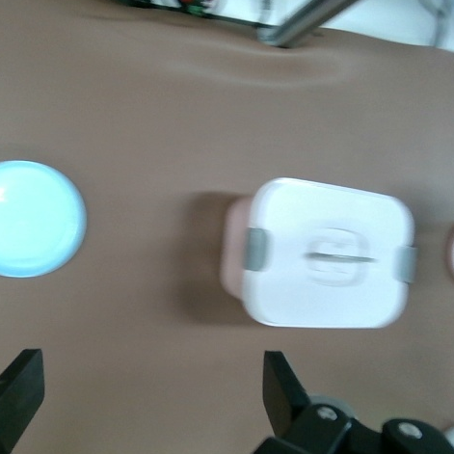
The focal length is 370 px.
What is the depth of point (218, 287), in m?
0.726
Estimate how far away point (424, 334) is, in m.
0.921
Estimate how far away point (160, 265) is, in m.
0.686
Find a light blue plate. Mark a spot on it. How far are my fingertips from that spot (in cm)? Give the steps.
Where the fingertips would meet: pixel (153, 371), depth ≈ 16.4 cm
Light blue plate: pixel (17, 211), depth ≈ 59.9 cm
Ahead = object depth − fingertip depth = 59.9 − 16.4 = 43.5 cm
Right of the fingertips ≈ -24.5 cm
Down from the fingertips ≈ -9.3 cm
Total distance = √(ahead² + right² + down²) = √(43.5² + (-24.5)² + (-9.3)²) = 50.8 cm
